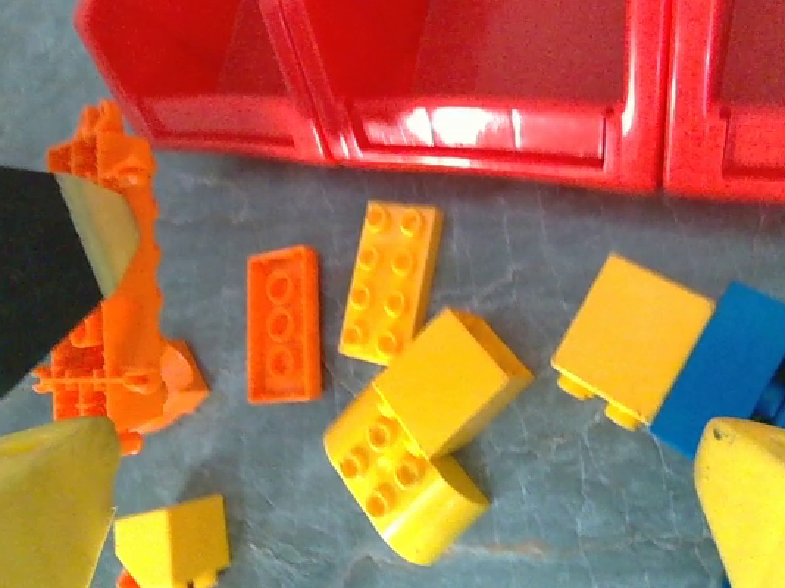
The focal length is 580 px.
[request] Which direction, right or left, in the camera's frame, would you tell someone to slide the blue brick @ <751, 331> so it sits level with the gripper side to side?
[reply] left
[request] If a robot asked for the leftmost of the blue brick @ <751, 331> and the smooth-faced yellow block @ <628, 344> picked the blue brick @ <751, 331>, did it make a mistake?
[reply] yes
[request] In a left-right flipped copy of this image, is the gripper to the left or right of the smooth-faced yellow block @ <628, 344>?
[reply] right
